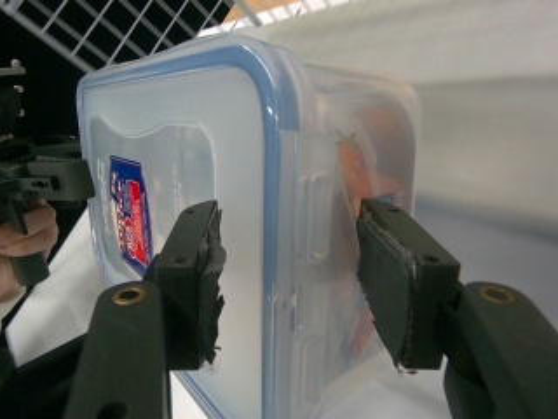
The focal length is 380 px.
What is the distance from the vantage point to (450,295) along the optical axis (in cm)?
7.4

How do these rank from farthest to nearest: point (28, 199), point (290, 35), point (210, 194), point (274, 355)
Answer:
point (290, 35) → point (28, 199) → point (210, 194) → point (274, 355)

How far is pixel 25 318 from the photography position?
0.461 meters

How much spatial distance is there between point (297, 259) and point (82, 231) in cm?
46.9

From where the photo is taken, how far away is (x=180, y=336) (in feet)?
0.236

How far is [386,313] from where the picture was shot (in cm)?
8.4

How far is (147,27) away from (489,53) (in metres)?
0.280

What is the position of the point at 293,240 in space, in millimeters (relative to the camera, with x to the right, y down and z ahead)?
(3, 7, 88)

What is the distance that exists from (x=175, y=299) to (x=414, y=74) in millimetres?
218

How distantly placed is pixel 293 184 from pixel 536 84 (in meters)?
0.160

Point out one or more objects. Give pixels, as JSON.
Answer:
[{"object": "container", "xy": [187, 123]}]

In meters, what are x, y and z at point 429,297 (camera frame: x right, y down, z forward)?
(0.029, 0.017, 0.074)

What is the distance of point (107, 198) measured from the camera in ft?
0.772

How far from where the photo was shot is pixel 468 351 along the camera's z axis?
0.067 meters

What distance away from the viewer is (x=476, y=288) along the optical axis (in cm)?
7.1

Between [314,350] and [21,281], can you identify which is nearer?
[314,350]

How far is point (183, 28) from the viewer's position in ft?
1.181

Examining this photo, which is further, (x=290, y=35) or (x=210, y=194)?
(x=290, y=35)
